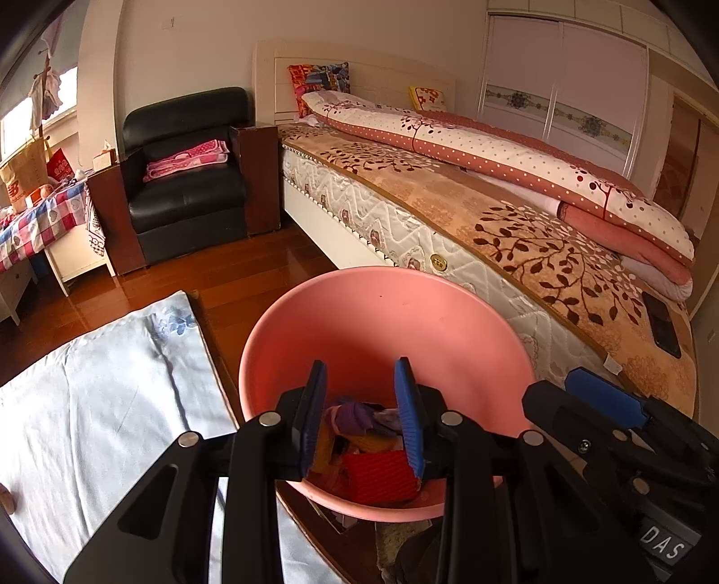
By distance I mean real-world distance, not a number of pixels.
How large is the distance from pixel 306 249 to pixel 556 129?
2.474 meters

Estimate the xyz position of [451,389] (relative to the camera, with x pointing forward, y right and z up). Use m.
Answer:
(0.296, 0.105, -0.108)

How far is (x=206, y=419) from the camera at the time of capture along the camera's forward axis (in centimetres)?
16.3

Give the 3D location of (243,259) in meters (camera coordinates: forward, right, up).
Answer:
(1.148, -0.521, 0.165)

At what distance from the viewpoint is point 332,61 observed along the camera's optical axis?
4.281 ft

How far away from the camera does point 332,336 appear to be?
0.285 meters

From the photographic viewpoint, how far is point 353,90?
150.6 centimetres

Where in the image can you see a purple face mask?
[354, 415]

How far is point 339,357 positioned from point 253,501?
267 millimetres

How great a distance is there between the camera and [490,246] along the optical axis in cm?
42.7

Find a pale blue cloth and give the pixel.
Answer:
[104,386]

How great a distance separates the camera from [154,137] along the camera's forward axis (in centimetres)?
102.8

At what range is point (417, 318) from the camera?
29.4cm

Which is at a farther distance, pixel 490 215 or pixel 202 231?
pixel 202 231

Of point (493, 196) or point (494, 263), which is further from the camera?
point (493, 196)

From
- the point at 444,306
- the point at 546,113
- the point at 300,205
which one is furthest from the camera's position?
the point at 546,113

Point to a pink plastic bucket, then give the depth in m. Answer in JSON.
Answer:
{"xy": [382, 314], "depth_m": 0.298}

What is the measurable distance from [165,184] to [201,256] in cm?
39.1

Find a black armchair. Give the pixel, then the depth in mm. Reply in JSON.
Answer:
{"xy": [188, 179], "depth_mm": 978}

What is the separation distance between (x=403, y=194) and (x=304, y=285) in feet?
1.386

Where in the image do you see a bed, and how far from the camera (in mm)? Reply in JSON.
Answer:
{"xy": [516, 210], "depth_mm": 492}

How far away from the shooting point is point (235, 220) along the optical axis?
1.170 metres

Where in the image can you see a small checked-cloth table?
(35, 220)
